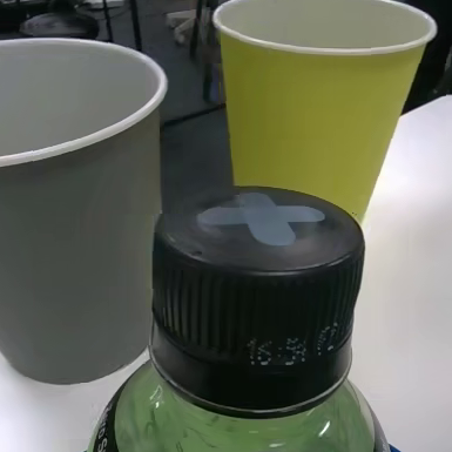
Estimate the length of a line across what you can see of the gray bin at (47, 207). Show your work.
Actual size: about 28.9 cm
Edges: (62, 39), (62, 384)
Apparent size = 384 - 39 = 345 px
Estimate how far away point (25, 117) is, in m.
0.40
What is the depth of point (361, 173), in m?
0.47
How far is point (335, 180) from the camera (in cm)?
46.5
